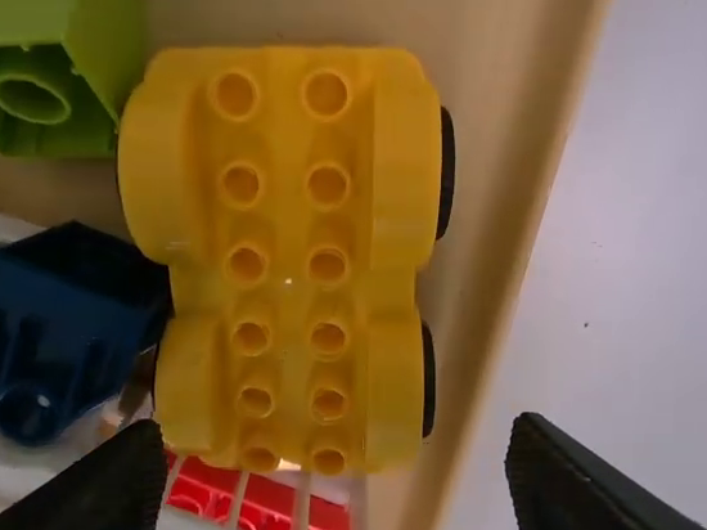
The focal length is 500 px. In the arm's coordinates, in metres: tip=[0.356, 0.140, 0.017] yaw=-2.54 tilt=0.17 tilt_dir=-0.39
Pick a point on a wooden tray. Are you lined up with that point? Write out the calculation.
Wooden tray: pixel (544, 142)
Going straight down, the gripper lands at: (342, 408)
Offset right in the picture ≈ 0.043 m
Offset up in the picture ≈ 0.053 m
Picture right, in the arm's axes = (cos(yaw), sin(yaw)) = (cos(-2.54), sin(-2.54)) = (-0.824, -0.566)
Picture up, in the arm's axes = (-sin(yaw), cos(yaw)) = (0.566, -0.824)
Move = offset right * picture right + offset up * picture up = 0.043 * (-0.824, -0.566) + 0.053 * (0.566, -0.824) = (-0.005, -0.068) m
Target = tip + move = (0.356, 0.140) + (-0.005, -0.068) = (0.351, 0.072) m
Length of the move = sqrt((-0.005)^2 + (-0.068)^2) = 0.068 m
Lined up (within 0.02 m)? 0.068 >= 0.02, so no
